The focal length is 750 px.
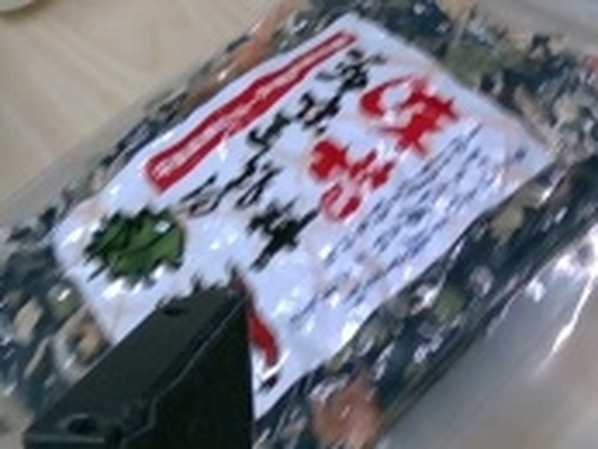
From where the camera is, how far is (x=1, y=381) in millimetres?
232

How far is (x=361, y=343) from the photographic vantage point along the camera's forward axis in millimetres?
185

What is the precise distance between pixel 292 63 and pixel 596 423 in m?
0.148

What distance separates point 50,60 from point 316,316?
0.609ft

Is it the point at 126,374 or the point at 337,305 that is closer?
the point at 126,374

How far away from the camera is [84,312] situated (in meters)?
0.220

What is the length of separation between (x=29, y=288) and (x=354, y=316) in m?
0.103

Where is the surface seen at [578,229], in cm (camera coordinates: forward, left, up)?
(18.7, -7.3, -0.1)

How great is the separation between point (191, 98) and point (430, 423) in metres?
0.137

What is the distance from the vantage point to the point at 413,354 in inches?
7.13

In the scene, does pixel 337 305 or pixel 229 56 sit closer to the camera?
pixel 337 305

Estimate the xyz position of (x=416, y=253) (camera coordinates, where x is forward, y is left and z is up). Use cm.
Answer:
(19.3, -3.1, -0.8)

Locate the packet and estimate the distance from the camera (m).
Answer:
[347,226], 0.203 m

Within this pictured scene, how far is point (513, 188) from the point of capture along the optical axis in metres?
0.195

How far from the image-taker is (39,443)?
0.068 metres

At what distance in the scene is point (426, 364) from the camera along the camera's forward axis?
0.179m

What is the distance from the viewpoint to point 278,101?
24.0cm

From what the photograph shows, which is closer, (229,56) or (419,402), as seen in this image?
(419,402)
